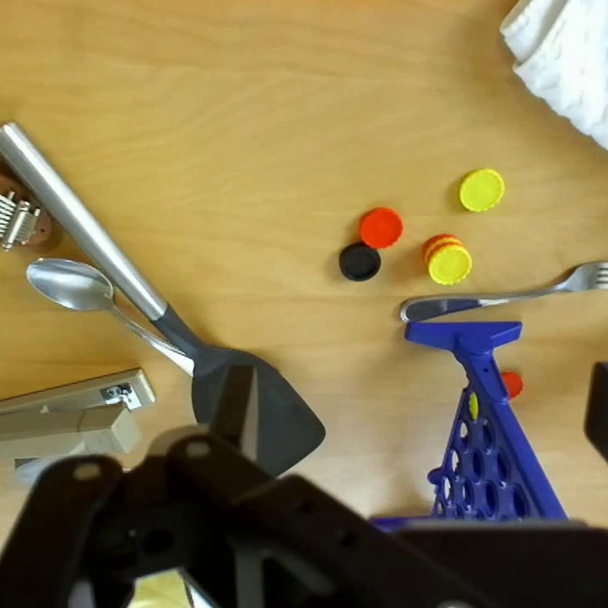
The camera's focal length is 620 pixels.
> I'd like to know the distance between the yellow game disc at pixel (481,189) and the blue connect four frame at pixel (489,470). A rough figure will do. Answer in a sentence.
The vector from the yellow game disc at pixel (481,189) to the blue connect four frame at pixel (489,470) has a length of 0.21 meters.
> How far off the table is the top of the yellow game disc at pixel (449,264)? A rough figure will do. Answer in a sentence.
Measured up from the table, the highest point of the yellow game disc at pixel (449,264) is at 0.02 meters.
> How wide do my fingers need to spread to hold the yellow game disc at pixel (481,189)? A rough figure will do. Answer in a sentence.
The estimated width of the yellow game disc at pixel (481,189) is 0.03 meters.
